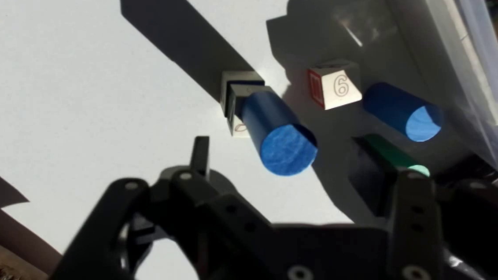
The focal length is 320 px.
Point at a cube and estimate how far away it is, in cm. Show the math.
Position in the image: (334, 81)
Edges: (310, 90), (359, 77)
Span in pixels = √((359 - 310)² + (90 - 77)²) = 51 px
Physical span ≈ 3.8 cm
Distance = focal length × physical span / span in pixels = 320 × 3.8 / 51 = 23.8 cm
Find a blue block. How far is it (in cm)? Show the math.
Position in the image: (407, 113)
Edges: (394, 128), (410, 94)
Span in pixels = √((410 - 394)² + (128 - 94)²) = 38 px
Physical span ≈ 2.8 cm
Distance = focal length × physical span / span in pixels = 320 × 2.8 / 38 = 23.6 cm
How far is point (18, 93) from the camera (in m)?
0.252
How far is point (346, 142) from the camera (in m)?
0.302
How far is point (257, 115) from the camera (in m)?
0.183
